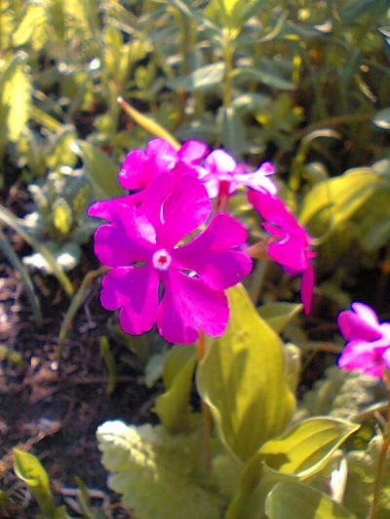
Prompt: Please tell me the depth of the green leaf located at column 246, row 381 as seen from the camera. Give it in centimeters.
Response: approximately 25.5 cm

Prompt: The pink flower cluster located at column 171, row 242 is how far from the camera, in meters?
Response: approximately 0.213 m

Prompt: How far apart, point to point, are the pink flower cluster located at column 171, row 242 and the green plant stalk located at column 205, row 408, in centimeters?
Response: approximately 5.5 cm

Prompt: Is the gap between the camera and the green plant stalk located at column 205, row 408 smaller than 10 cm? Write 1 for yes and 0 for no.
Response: 0

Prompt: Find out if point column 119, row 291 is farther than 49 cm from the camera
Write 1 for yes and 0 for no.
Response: 0

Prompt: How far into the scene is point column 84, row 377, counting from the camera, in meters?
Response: approximately 0.305 m

